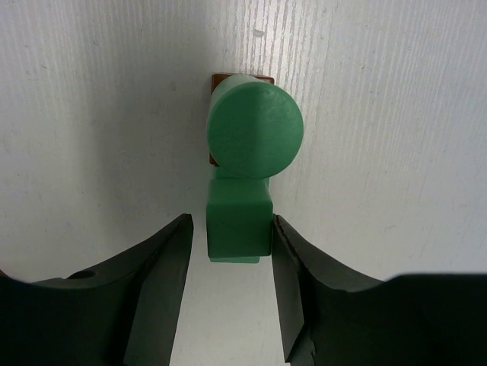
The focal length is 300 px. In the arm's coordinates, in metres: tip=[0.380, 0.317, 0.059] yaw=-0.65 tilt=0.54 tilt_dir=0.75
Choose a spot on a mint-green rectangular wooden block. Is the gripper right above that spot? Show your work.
Mint-green rectangular wooden block: at (240, 213)
Spot straight below the gripper: (231, 220)
Error right in the image ~ 0.003 m
Error up in the image ~ 0.011 m
Image right, in the arm's axes = (cos(yaw), sin(yaw)) = (cos(-0.65), sin(-0.65)) = (0.796, -0.605)
Image up, in the arm's axes = (-sin(yaw), cos(yaw)) = (0.605, 0.796)
Move = error right * image right + error up * image up = 0.003 * (0.796, -0.605) + 0.011 * (0.605, 0.796) = (0.009, 0.007) m
Target = tip + move = (0.380, 0.317) + (0.009, 0.007) = (0.389, 0.324) m
Length of the move = sqrt(0.009**2 + 0.007**2) = 0.011 m
Lined up (within 0.02 m)? 0.011 < 0.02, so yes
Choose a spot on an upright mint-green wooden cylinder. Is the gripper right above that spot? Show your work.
Upright mint-green wooden cylinder: at (254, 126)
Spot straight below the gripper: (231, 220)
Error right in the image ~ 0.004 m
Error up in the image ~ 0.054 m
Image right, in the arm's axes = (cos(yaw), sin(yaw)) = (cos(-0.65), sin(-0.65)) = (0.796, -0.605)
Image up, in the arm's axes = (-sin(yaw), cos(yaw)) = (0.605, 0.796)
Move = error right * image right + error up * image up = 0.004 * (0.796, -0.605) + 0.054 * (0.605, 0.796) = (0.036, 0.041) m
Target = tip + move = (0.380, 0.317) + (0.036, 0.041) = (0.416, 0.358) m
Length of the move = sqrt(0.036**2 + 0.041**2) = 0.055 m
Lined up (within 0.02 m)? 0.055 >= 0.02, so no
